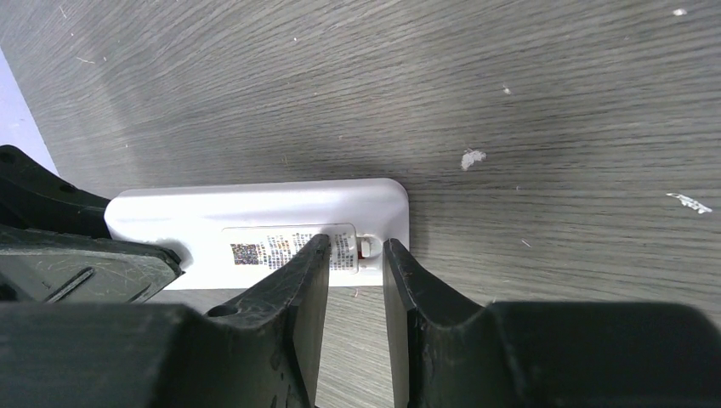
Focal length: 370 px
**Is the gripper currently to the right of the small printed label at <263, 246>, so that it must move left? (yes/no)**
yes

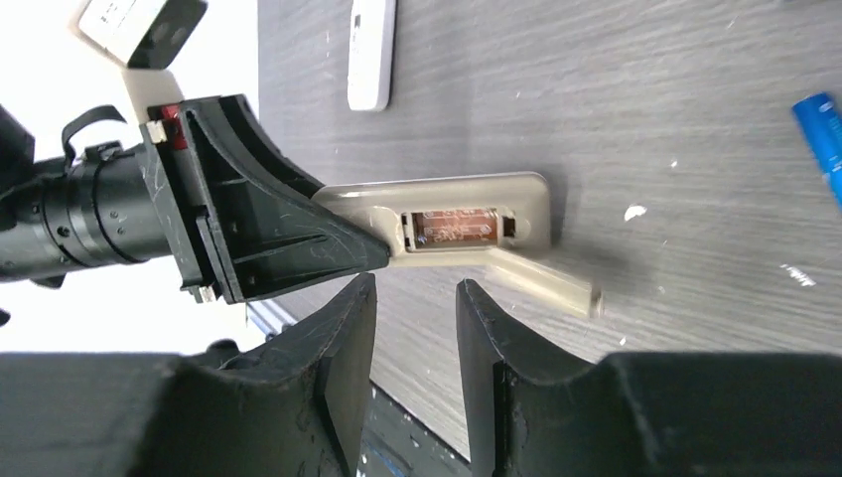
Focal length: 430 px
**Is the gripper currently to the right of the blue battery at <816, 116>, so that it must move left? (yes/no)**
no

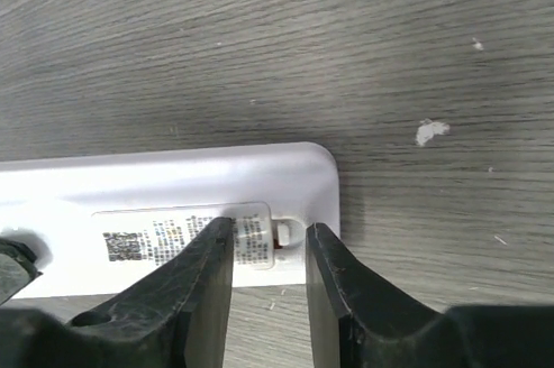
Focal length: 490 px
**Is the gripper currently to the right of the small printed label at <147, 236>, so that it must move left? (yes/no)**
yes

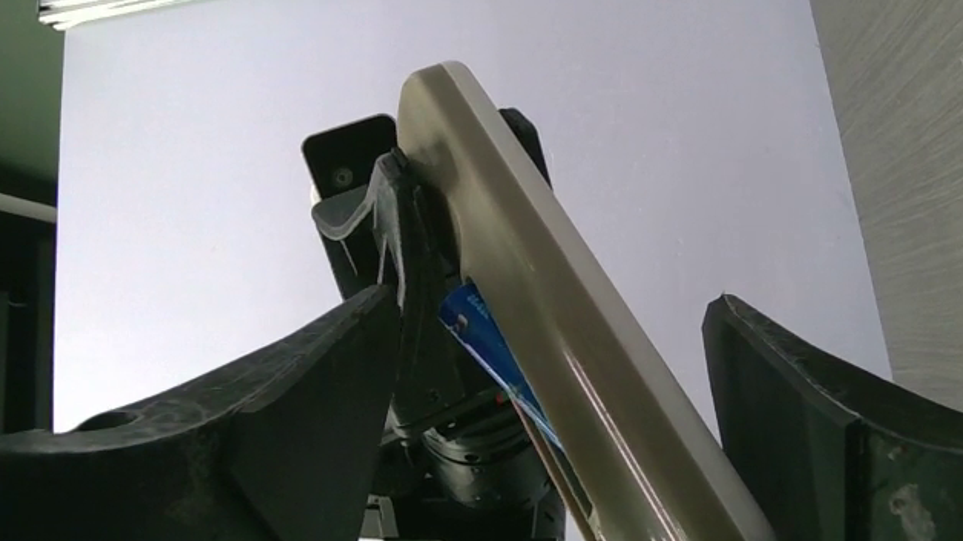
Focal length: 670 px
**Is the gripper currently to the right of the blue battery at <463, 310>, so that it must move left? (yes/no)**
yes

